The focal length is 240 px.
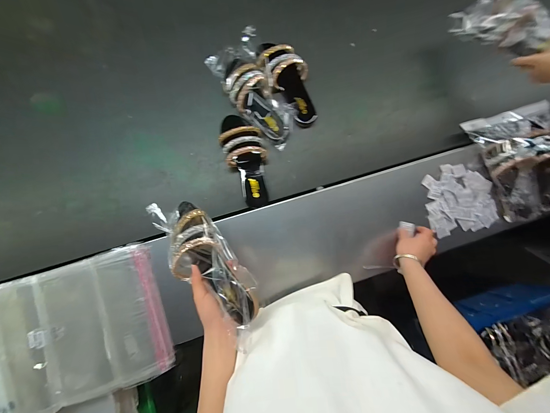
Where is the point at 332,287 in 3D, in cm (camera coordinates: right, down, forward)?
(11.9, 16.6, 50.0)

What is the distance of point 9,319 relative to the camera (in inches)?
19.72

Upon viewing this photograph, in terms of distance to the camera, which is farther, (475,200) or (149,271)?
(475,200)

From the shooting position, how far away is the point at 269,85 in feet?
1.99

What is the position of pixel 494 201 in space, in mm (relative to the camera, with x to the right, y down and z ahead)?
(577, -13, 641)

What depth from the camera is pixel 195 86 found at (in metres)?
0.75

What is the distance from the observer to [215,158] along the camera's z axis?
631 millimetres

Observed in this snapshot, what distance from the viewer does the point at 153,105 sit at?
68.1 centimetres

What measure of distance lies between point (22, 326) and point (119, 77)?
2.011ft

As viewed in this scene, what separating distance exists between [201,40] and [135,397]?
967 mm

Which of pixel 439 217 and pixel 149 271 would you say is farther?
pixel 439 217

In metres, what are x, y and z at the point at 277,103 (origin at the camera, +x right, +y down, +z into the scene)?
(0.006, -0.255, 0.604)

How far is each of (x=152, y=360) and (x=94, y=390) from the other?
12.7 cm

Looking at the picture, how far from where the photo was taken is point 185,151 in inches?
24.50

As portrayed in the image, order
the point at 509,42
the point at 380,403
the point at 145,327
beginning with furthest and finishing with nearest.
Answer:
the point at 509,42, the point at 145,327, the point at 380,403

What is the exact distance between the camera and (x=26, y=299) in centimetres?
50.2

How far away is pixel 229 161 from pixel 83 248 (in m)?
0.42

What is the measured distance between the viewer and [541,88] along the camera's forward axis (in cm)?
64.3

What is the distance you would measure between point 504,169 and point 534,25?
33.1 centimetres

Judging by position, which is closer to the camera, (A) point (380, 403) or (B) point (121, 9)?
(A) point (380, 403)

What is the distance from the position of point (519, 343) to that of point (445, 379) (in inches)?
37.67

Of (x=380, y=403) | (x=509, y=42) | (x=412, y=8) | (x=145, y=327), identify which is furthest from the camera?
(x=412, y=8)

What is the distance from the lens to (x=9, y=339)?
50.2 cm
